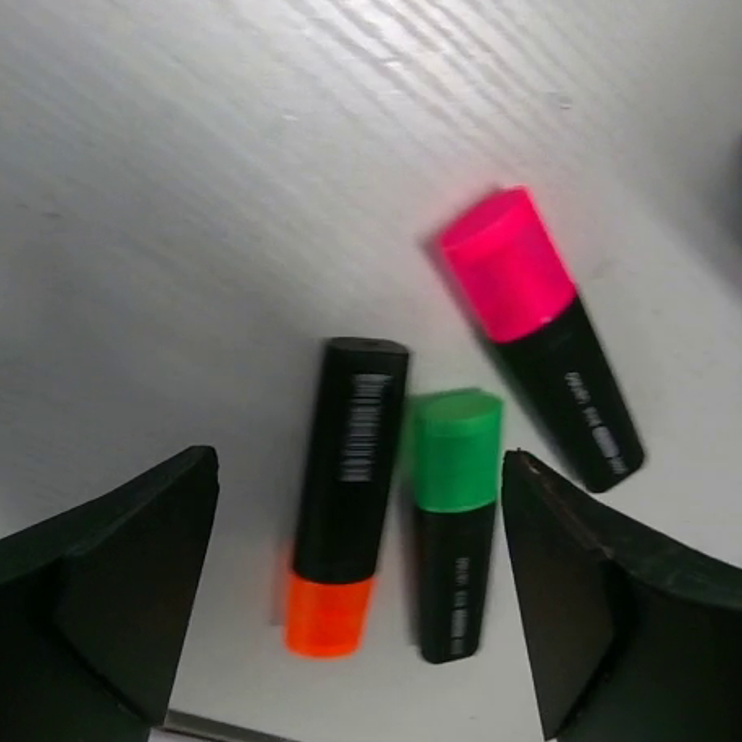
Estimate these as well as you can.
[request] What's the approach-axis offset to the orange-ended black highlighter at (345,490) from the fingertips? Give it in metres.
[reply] About 0.008 metres.
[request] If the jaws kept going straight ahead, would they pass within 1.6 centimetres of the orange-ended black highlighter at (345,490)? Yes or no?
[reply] No.
